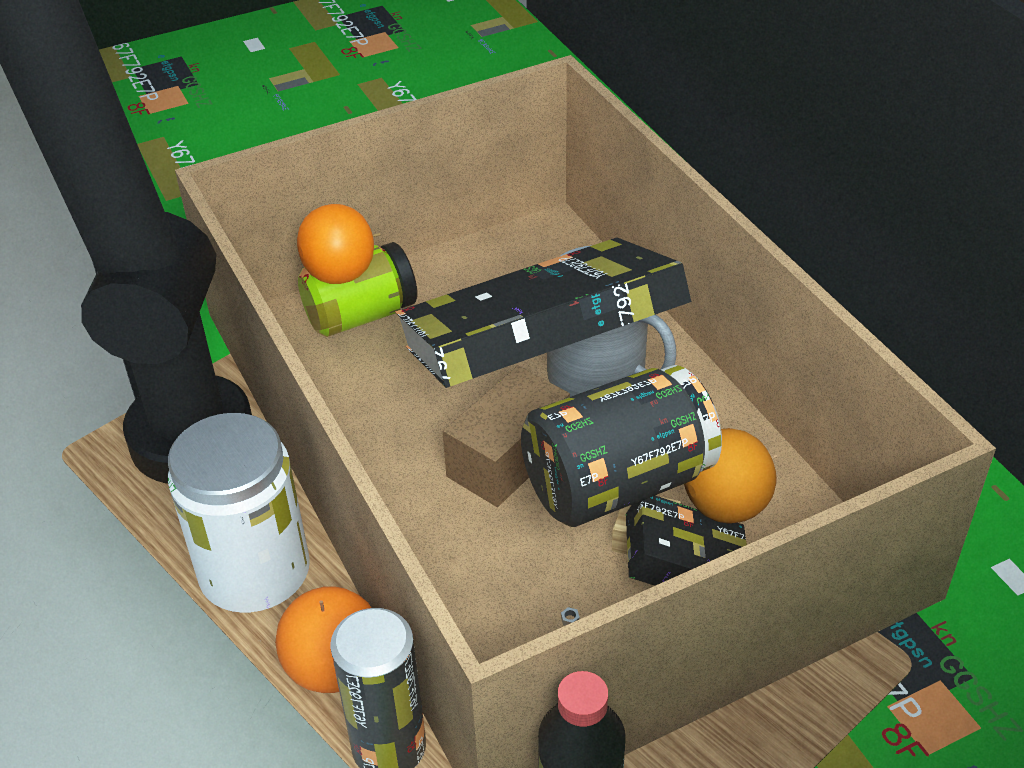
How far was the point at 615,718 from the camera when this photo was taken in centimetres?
81.3

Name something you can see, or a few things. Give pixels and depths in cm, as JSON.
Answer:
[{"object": "box", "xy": [496, 436], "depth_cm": 107.5}, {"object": "jar", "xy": [620, 443], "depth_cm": 91.0}]

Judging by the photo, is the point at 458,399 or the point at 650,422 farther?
the point at 458,399

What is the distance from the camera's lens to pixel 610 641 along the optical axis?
0.824 m

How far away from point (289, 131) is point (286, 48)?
18.9 cm

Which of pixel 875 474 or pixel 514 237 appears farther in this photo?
pixel 514 237

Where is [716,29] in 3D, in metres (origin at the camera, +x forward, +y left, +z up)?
(1.482, -0.229, 0.398)

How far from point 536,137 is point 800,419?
41.3cm

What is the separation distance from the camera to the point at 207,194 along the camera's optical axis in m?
1.187

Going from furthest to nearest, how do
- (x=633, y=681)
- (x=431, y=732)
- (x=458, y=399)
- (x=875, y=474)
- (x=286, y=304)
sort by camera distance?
(x=286, y=304) → (x=458, y=399) → (x=875, y=474) → (x=431, y=732) → (x=633, y=681)

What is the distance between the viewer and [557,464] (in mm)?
912

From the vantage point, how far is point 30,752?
1.708 metres

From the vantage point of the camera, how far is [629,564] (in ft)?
3.241

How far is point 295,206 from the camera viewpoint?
124.0cm

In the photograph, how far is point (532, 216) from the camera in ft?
4.537

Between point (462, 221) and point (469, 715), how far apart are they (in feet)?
2.134

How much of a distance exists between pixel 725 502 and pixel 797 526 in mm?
128

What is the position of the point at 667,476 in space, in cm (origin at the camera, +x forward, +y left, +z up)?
(93.3, -11.0, -6.5)
